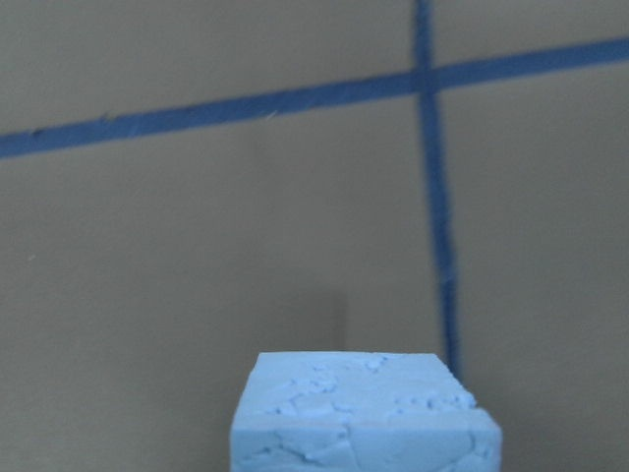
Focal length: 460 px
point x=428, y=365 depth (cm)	15.5
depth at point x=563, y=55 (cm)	19.8
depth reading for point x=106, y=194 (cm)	19.8
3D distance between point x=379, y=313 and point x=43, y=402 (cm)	15.4
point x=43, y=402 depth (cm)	20.1
